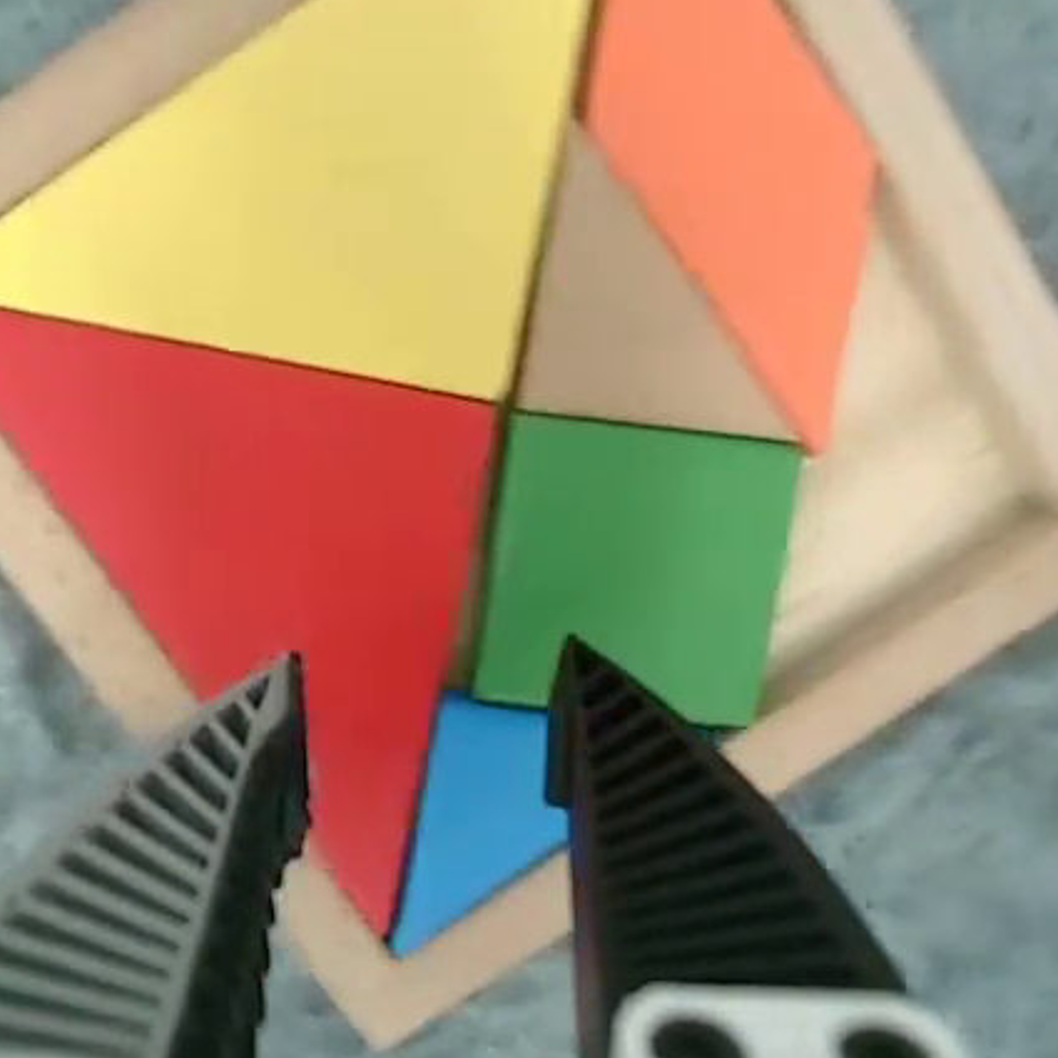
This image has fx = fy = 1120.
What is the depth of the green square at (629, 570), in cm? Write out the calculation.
Physical span ~ 3.6 cm
Edge pixels: (488, 550), (776, 592)
Apparent span = sqrt((776 - 488)**2 + (592 - 550)**2) = 291 px
Distance = focal length * physical span / apparent span = 1120 * 3.6 / 291 = 13.9 cm
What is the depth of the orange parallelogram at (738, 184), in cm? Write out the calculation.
Physical span ~ 2.5 cm
Edge pixels: (665, 234), (847, 112)
Apparent span = sqrt((847 - 665)**2 + (234 - 112)**2) = 219 px
Distance = focal length * physical span / apparent span = 1120 * 2.5 / 219 = 12.8 cm
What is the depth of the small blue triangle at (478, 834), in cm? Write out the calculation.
Physical span ~ 1.8 cm
Edge pixels: (419, 822), (553, 850)
Apparent span = sqrt((553 - 419)**2 + (850 - 822)**2) = 137 px
Distance = focal length * physical span / apparent span = 1120 * 1.8 / 137 = 14.7 cm
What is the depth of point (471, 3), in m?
0.13
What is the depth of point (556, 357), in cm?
13.4
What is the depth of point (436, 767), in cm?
14.2
